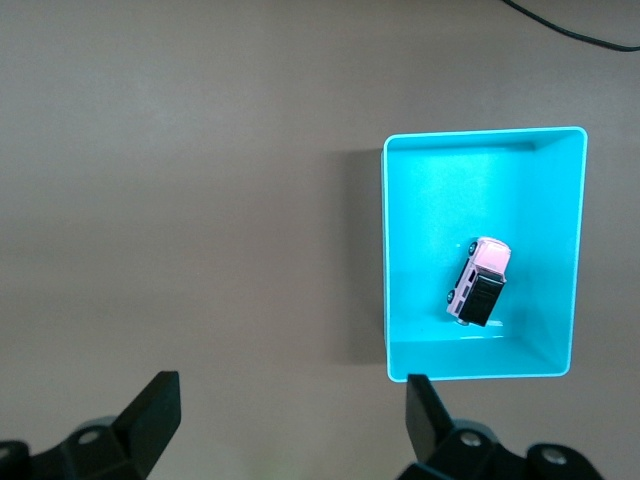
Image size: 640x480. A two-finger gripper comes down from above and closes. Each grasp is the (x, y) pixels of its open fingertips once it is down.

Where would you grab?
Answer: [[460, 260], [507, 277]]

